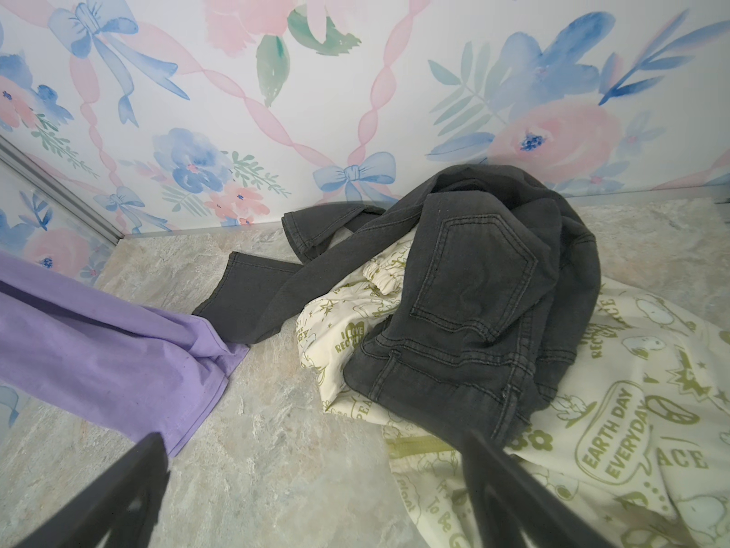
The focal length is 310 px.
So how far away from us is the cream printed fabric located at (x=611, y=427) in this picture?
[A] 0.276 m
[B] 0.092 m
[C] 0.053 m
[D] 0.159 m
Answer: [A] 0.276 m
Check the photo: how much farther is the spot at pixel (x=303, y=195) than the spot at pixel (x=125, y=324)?
[A] 0.259 m
[B] 0.181 m
[C] 0.127 m
[D] 0.369 m
Answer: [B] 0.181 m
Tell me how far into the scene the spot at pixel (x=237, y=495) sits, measured from the camera.
[A] 0.774 m
[B] 0.377 m
[C] 1.589 m
Answer: [B] 0.377 m
Is it the case that the spot at pixel (x=94, y=132) is closer to the camera than the spot at pixel (x=457, y=101)?
[A] Yes
[B] No
Answer: [B] No
